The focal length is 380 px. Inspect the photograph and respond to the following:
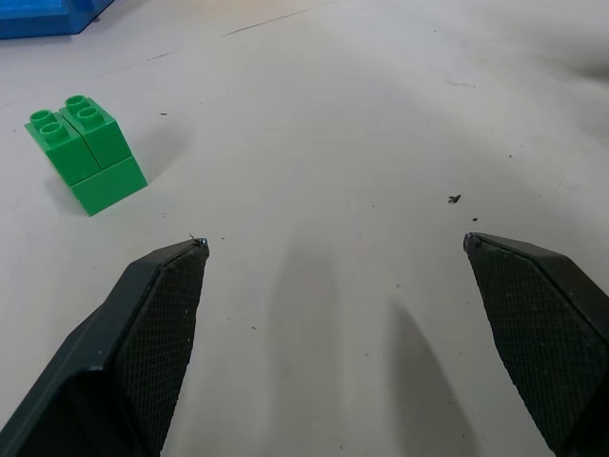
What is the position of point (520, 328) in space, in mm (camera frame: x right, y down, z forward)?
(44, 20, 76)

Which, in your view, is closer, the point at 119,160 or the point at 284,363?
the point at 284,363

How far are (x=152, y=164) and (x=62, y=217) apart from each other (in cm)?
5.0

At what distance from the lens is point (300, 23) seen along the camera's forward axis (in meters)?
0.32

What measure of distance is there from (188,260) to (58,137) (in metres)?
0.11

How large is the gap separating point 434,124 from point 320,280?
0.12 metres

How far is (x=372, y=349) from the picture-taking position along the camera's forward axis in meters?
0.12

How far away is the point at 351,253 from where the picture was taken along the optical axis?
0.484 feet

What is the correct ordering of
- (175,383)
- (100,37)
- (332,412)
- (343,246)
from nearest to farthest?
(175,383) < (332,412) < (343,246) < (100,37)

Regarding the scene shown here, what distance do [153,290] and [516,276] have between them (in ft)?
0.24

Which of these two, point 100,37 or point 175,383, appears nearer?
point 175,383

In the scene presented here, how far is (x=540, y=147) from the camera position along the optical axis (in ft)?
0.62

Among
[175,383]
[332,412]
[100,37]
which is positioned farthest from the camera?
[100,37]

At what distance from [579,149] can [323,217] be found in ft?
0.45

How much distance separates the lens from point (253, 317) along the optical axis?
12.9 centimetres

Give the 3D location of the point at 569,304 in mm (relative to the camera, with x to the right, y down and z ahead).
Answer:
(45, 13, 64)

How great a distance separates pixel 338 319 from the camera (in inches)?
5.07

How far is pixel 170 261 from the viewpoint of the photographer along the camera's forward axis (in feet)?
0.26

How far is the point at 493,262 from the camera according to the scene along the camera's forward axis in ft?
0.29

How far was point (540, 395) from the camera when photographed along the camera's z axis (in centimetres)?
7.0

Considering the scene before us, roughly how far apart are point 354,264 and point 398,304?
0.02 metres

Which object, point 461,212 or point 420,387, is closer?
point 420,387

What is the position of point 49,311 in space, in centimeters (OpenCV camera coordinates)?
(-9.6, 3.1, 14.0)
